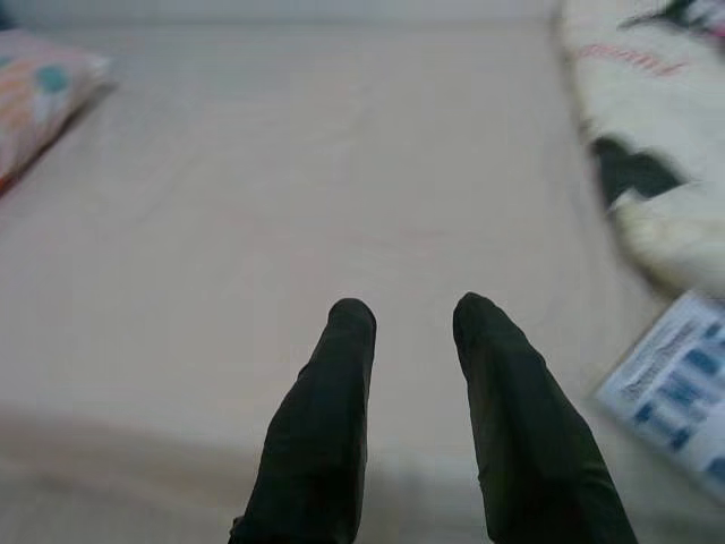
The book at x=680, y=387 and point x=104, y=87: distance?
39.6 inches.
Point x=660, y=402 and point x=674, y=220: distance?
7.3 inches.
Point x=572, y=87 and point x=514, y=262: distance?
13.8 inches.
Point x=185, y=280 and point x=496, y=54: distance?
25.8 inches.
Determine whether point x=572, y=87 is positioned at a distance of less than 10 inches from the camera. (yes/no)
No.
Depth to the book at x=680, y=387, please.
15.6 inches.
